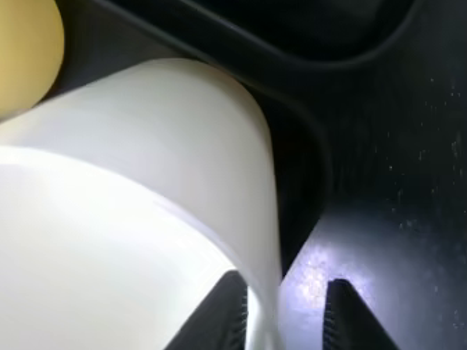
Q1. Current distance from fingertips to the tray located at (328,25)? Tell me briefly.
A1. Roughly 0.09 meters.

